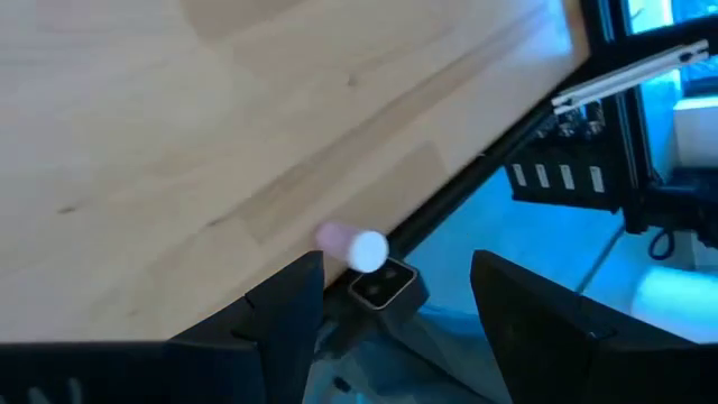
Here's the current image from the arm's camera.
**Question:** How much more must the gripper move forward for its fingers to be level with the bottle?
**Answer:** About 4.2 inches.

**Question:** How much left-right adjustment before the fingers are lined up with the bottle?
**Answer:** Left by 0.6 inches.

